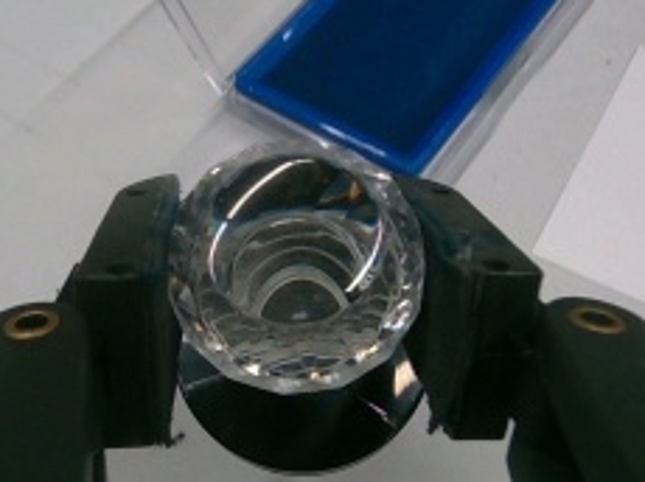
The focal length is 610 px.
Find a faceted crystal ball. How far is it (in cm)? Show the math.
Pixel: (295, 245)
Edge pixels: (295, 144), (295, 390)
Size in pixels = 390 − 144 = 246 px
True size ≈ 4.1 cm
Depth = focal length × true size ÷ size in pixels = 610 × 4.1 ÷ 246 = 10.2 cm
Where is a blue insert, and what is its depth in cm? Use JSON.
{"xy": [377, 65], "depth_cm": 23.0}
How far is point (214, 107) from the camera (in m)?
0.252
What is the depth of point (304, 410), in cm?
10.8
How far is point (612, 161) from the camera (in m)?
0.215
